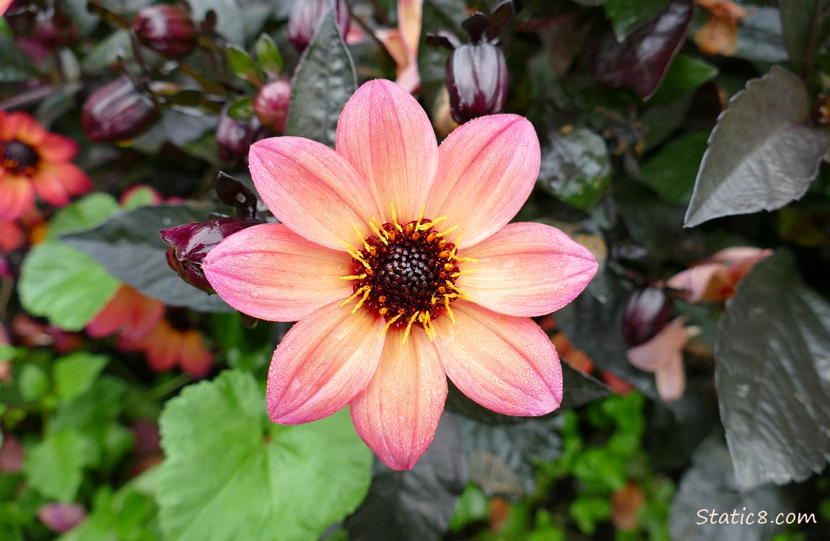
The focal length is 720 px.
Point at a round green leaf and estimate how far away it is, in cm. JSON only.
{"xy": [64, 286], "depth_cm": 24.2}
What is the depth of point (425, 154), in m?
0.156
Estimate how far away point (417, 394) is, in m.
0.157
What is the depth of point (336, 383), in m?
0.154
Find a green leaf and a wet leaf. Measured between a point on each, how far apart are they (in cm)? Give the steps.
Green leaf: pixel (322, 84), depth ≈ 18.2 cm
Wet leaf: pixel (146, 253), depth ≈ 20.2 cm
Difference across the image ≈ 6.7 cm
Depth difference = 20.2 − 18.2 = 2.0 cm
Distance = √(difference across the image² + depth difference²) = √(6.7² + 2.0²) = 7.0 cm
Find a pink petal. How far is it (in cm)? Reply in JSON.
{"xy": [276, 273], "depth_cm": 15.1}
